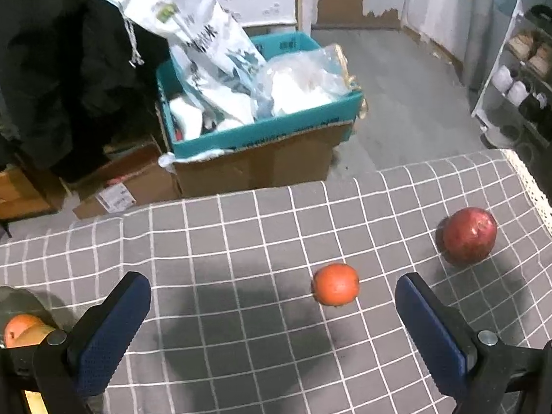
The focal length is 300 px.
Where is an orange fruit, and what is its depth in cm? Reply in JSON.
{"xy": [335, 284], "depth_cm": 26.3}
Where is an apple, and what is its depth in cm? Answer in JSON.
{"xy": [468, 234], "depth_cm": 27.4}
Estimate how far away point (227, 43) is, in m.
0.53
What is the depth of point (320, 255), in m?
0.32
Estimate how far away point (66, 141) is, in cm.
46.9
